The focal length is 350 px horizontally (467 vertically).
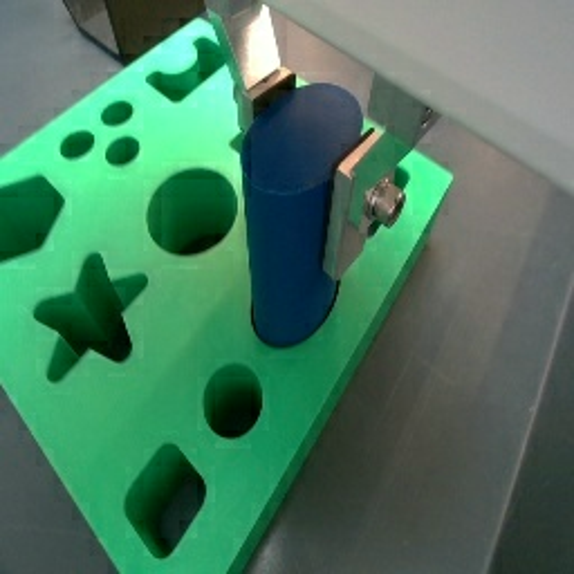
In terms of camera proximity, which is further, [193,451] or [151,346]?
[151,346]

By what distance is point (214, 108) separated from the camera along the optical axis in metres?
0.245

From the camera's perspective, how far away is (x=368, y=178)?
0.110 meters

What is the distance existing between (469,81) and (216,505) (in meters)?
0.135

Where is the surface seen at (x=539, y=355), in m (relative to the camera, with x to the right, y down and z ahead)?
(0.167, 0.032, 0.224)

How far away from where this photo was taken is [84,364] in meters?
0.165

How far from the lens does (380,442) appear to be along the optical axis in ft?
0.653

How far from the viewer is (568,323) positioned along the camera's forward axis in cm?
23.2

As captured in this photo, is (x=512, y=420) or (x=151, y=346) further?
(x=512, y=420)

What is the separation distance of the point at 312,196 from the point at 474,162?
24.8 centimetres

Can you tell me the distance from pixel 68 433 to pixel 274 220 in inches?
4.56

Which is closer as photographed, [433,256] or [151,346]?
[151,346]

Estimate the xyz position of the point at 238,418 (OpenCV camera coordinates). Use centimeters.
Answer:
(-2.3, 5.3, 19.3)

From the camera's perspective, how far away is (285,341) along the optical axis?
0.542 feet

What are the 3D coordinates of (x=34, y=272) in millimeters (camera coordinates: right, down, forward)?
(-132, -7, 186)

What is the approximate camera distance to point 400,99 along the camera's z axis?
0.095 m

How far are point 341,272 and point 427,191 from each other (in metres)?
0.111

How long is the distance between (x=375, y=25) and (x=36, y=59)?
0.419 metres

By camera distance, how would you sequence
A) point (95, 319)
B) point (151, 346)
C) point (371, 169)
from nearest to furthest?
point (371, 169) < point (151, 346) < point (95, 319)

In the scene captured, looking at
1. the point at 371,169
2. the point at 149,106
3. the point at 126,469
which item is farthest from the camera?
the point at 149,106

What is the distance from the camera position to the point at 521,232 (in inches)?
10.45

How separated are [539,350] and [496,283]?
42 mm

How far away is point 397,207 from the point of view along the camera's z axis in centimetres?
11.0
